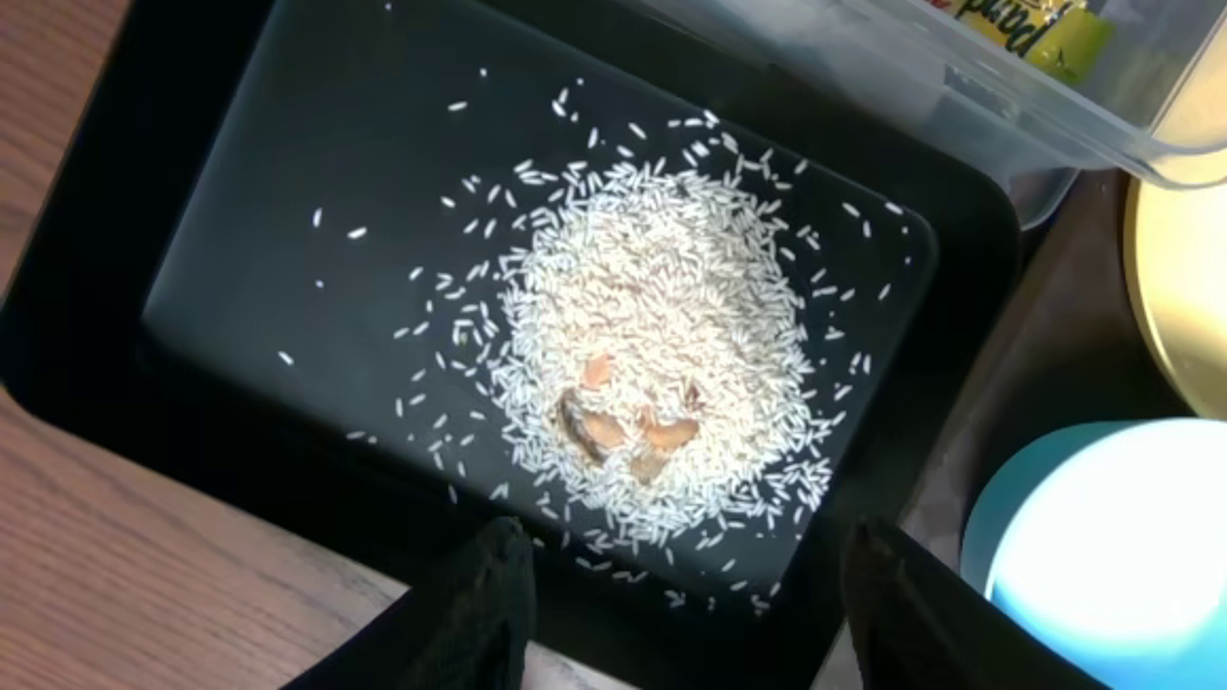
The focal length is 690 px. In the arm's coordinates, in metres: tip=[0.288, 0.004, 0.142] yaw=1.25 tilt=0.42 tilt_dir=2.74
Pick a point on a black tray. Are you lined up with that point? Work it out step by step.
Black tray: pixel (96, 379)
Going straight down, the gripper lands at: (663, 393)
Gap right in the image ≈ -0.190 m
Gap up in the image ≈ 0.003 m
Image right, in the arm's axes = (cos(yaw), sin(yaw)) = (cos(1.25), sin(1.25)) = (0.315, 0.949)
Image up, in the arm's axes = (-sin(yaw), cos(yaw)) = (-0.949, 0.315)
Move = gap right × image right + gap up × image up = -0.190 × (0.315, 0.949) + 0.003 × (-0.949, 0.315) = (-0.063, -0.179) m
Target = tip + move = (0.288, 0.004) + (-0.063, -0.179) = (0.225, -0.175) m
Distance to move = √((-0.063)² + (-0.179)²) = 0.190 m
Lined up (within 0.02 m)? 0.190 ≥ 0.02, so no
